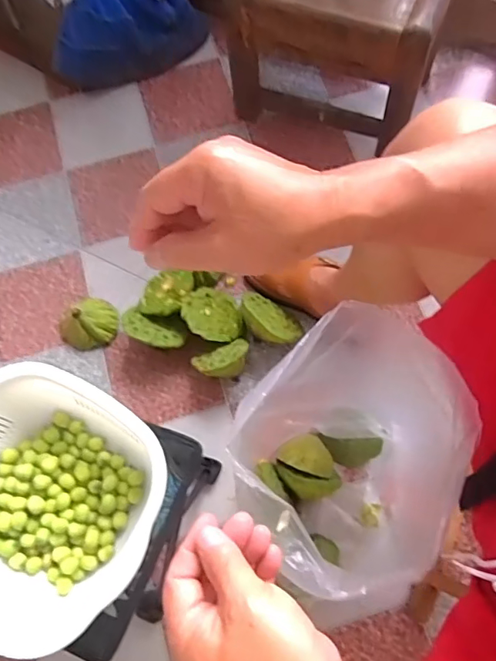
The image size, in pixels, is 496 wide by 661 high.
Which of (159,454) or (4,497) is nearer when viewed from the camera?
(159,454)

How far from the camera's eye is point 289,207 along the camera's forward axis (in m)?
0.29

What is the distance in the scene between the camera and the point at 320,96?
3.662 feet

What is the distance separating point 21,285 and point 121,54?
0.52m

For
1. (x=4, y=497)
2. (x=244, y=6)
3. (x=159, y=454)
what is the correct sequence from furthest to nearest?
(x=244, y=6) > (x=4, y=497) > (x=159, y=454)

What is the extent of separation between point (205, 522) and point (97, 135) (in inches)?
37.37

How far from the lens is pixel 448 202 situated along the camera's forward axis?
0.30 m

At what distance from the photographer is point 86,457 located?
1.962 ft

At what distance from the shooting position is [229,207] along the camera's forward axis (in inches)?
11.43

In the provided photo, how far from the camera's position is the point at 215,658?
0.25m

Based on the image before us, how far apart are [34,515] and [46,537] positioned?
29mm

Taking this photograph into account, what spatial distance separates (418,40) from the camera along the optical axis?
2.450ft

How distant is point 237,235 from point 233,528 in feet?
0.62

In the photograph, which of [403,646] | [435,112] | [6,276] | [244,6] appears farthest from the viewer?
[6,276]

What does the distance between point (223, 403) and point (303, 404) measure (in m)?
0.20

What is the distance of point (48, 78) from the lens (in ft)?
3.77

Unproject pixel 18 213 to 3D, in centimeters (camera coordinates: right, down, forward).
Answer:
(-44.1, -22.0, 99.9)

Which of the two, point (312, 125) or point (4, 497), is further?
point (312, 125)

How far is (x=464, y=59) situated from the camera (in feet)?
3.49

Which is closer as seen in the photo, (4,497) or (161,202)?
(161,202)

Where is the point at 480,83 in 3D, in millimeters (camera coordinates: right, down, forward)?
(497, -516, 1051)

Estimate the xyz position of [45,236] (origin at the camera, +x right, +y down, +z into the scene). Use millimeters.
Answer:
(-385, -173, 976)

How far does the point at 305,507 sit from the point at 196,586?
475 millimetres
